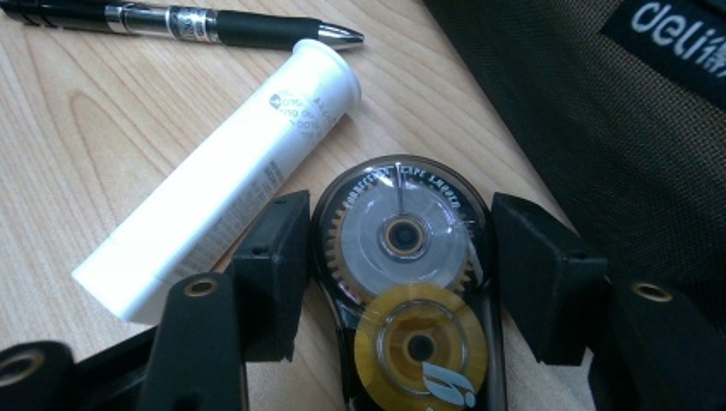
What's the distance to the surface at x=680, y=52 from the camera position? Roughly 0.057 meters
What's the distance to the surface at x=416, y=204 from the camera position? Roughly 0.085 meters
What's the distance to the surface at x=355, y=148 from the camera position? Roughly 0.125 meters
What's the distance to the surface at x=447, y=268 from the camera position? Roughly 0.082 meters
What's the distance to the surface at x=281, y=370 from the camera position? Roughly 0.096 meters
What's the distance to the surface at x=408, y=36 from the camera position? Roughly 0.146 meters
